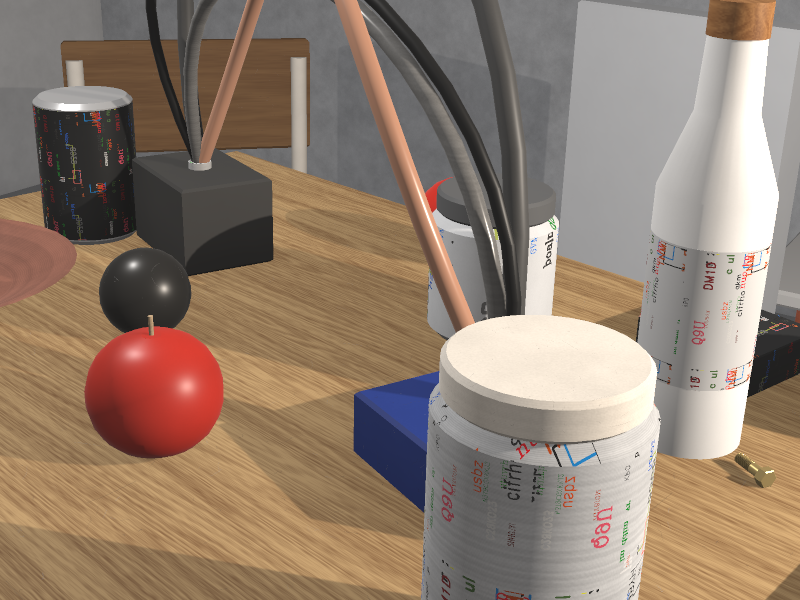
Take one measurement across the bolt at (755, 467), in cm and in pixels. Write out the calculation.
Physical size: about 2.3 cm
Edges: (741, 453), (771, 483)
Size in pixels = sqrt((771 - 741)^2 + (483 - 453)^2) = 42 px
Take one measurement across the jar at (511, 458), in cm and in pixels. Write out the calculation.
Physical size: about 7.5 cm
Edges: (427, 455), (654, 464)
Size in pixels = sqrt((654 - 427)^2 + (464 - 455)^2) = 227 px
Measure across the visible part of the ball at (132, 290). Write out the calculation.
Physical size: about 5.5 cm
Edges: (99, 293), (190, 285)
Size in pixels = sqrt((190 - 99)^2 + (293 - 285)^2) = 91 px
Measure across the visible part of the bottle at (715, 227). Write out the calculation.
Physical size: about 5.8 cm
Edges: (652, 220), (772, 234)
Size in pixels = sqrt((772 - 652)^2 + (234 - 220)^2) = 121 px
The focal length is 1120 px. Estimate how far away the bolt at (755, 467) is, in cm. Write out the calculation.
Depth = focal length * physical size / size in pixels = 1120 * 2.3 / 42 = 61.3 cm
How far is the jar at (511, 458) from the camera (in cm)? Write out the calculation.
Depth = focal length * physical size / size in pixels = 1120 * 7.5 / 227 = 37.0 cm
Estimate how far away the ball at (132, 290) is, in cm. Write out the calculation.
Depth = focal length * physical size / size in pixels = 1120 * 5.5 / 91 = 67.7 cm
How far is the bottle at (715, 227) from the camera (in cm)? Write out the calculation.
Depth = focal length * physical size / size in pixels = 1120 * 5.8 / 121 = 53.7 cm
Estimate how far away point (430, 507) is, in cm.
38.8
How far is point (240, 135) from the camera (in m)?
2.00
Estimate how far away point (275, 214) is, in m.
0.95
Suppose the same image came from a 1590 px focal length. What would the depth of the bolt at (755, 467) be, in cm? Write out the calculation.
Depth = focal length * physical size / size in pixels = 1590 * 2.3 / 42 = 87.1 cm
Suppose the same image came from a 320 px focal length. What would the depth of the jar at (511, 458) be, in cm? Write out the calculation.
Depth = focal length * physical size / size in pixels = 320 * 7.5 / 227 = 10.6 cm
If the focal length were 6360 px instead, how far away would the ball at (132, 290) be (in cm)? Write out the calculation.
Depth = focal length * physical size / size in pixels = 6360 * 5.5 / 91 = 384.4 cm
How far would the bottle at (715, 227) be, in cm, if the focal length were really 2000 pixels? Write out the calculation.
Depth = focal length * physical size / size in pixels = 2000 * 5.8 / 121 = 95.9 cm
